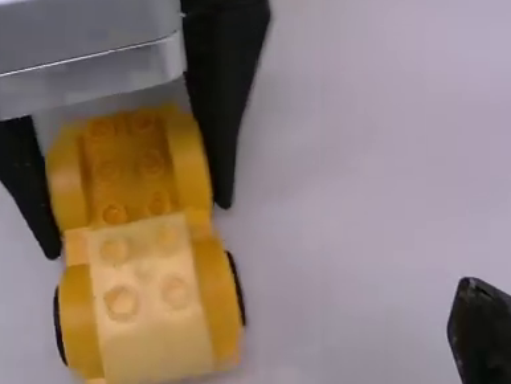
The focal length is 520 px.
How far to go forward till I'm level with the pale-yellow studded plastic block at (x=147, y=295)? Still 45 mm.
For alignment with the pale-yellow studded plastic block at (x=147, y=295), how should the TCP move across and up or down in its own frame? You'd move 15 mm left and 41 mm down.
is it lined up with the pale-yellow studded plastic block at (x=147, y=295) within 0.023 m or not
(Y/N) N
